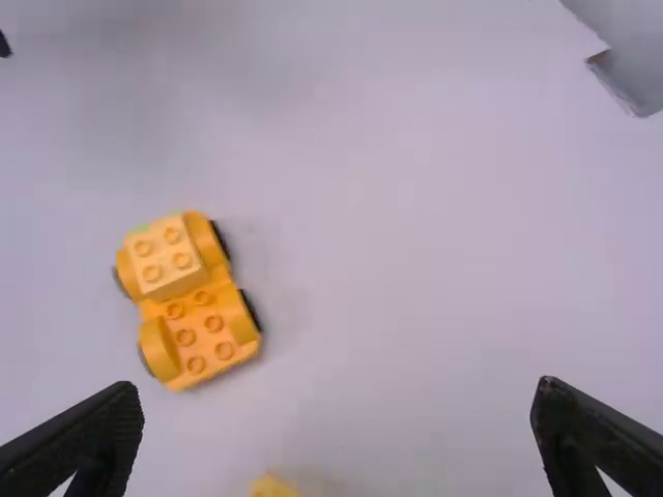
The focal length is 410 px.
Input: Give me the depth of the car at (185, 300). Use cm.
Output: It's roughly 22.0 cm from the lens.
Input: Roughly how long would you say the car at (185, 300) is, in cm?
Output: 8.8 cm end to end.
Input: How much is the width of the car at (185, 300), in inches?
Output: roughly 2.1 in
